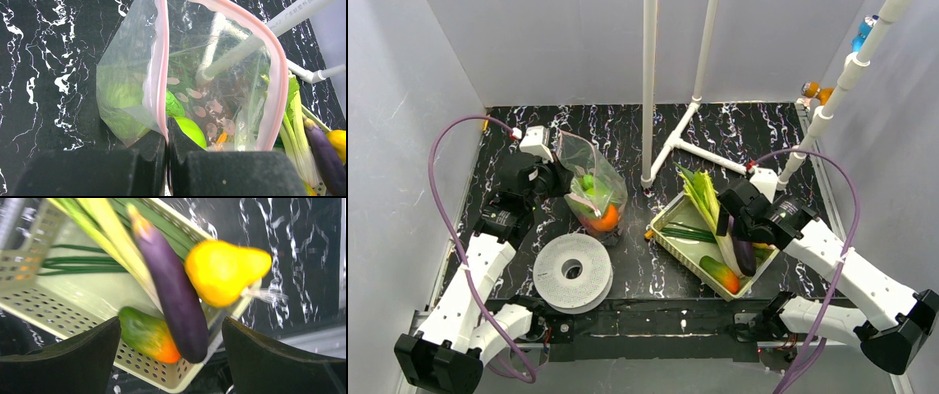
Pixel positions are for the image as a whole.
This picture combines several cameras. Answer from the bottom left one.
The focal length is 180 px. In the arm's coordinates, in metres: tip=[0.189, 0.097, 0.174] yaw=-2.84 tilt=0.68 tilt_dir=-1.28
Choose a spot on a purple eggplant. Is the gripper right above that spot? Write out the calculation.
Purple eggplant: at (175, 292)
Spot straight below the gripper: (170, 305)
Error right in the picture ~ 0.006 m
Error up in the picture ~ 0.016 m
Picture right, in the arm's axes = (cos(yaw), sin(yaw)) = (cos(-2.84), sin(-2.84)) = (-0.955, -0.297)
Picture up, in the arm's axes = (-sin(yaw), cos(yaw)) = (0.297, -0.955)
Move = error right * picture right + error up * picture up = 0.006 * (-0.955, -0.297) + 0.016 * (0.297, -0.955) = (-0.001, -0.017) m
Target = tip + move = (0.189, 0.097) + (-0.001, -0.017) = (0.188, 0.080) m
Distance to move = sqrt((-0.001)**2 + (-0.017)**2) = 0.017 m
Lined up (within 0.02 m)? 0.017 < 0.02, so yes
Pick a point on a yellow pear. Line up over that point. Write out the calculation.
Yellow pear: at (222, 271)
Spot straight below the gripper: (170, 305)
Error right in the picture ~ 0.050 m
Error up in the picture ~ 0.039 m
Picture right, in the arm's axes = (cos(yaw), sin(yaw)) = (cos(-2.84), sin(-2.84)) = (-0.955, -0.297)
Picture up, in the arm's axes = (-sin(yaw), cos(yaw)) = (0.297, -0.955)
Move = error right * picture right + error up * picture up = 0.050 * (-0.955, -0.297) + 0.039 * (0.297, -0.955) = (-0.036, -0.052) m
Target = tip + move = (0.189, 0.097) + (-0.036, -0.052) = (0.153, 0.045) m
Distance to move = sqrt((-0.036)**2 + (-0.052)**2) = 0.063 m
Already lined up (within 0.02 m)? 0.063 >= 0.02, so no
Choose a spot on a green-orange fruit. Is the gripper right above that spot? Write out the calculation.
Green-orange fruit: at (149, 334)
Spot straight below the gripper: (170, 305)
Error right in the picture ~ -0.033 m
Error up in the picture ~ -0.058 m
Picture right, in the arm's axes = (cos(yaw), sin(yaw)) = (cos(-2.84), sin(-2.84)) = (-0.955, -0.297)
Picture up, in the arm's axes = (-sin(yaw), cos(yaw)) = (0.297, -0.955)
Move = error right * picture right + error up * picture up = -0.033 * (-0.955, -0.297) + (-0.058) * (0.297, -0.955) = (0.014, 0.065) m
Target = tip + move = (0.189, 0.097) + (0.014, 0.065) = (0.203, 0.162) m
Distance to move = sqrt(0.014**2 + 0.065**2) = 0.066 m
Lined up (within 0.02 m)? 0.066 >= 0.02, so no
